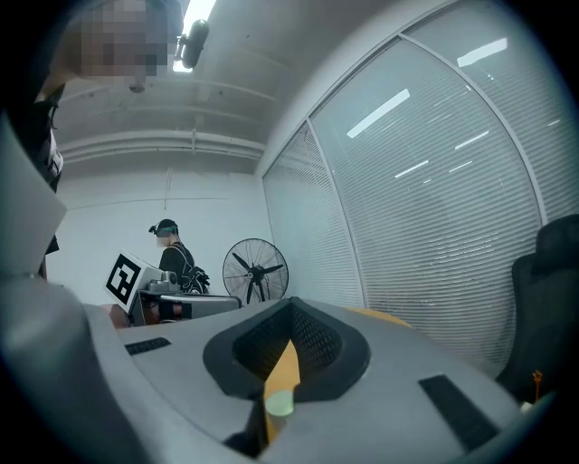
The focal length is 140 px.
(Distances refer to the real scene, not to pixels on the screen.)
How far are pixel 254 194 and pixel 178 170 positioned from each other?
1220 millimetres

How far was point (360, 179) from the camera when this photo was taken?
2.613 ft

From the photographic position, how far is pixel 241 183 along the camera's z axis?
1.982 m

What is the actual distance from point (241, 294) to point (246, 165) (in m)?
1.979

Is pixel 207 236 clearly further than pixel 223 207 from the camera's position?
No

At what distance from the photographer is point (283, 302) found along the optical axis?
0.332 ft

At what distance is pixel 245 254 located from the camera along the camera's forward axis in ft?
4.719

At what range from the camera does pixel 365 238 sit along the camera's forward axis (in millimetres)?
808

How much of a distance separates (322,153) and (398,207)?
2.315ft

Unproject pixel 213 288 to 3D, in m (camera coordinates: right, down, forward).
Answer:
(-0.914, 0.683, 1.434)

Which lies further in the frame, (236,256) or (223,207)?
(223,207)

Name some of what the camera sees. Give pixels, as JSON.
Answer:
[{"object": "pale green blob", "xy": [279, 403]}]

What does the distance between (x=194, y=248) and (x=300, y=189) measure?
55.95 inches

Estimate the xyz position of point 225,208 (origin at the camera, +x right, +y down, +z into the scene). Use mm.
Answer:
(-896, -306, 1766)

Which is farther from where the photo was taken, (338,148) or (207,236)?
(207,236)

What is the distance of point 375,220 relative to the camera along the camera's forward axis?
0.744 metres

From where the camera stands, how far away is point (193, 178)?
166.2 centimetres

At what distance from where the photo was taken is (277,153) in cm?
151.9
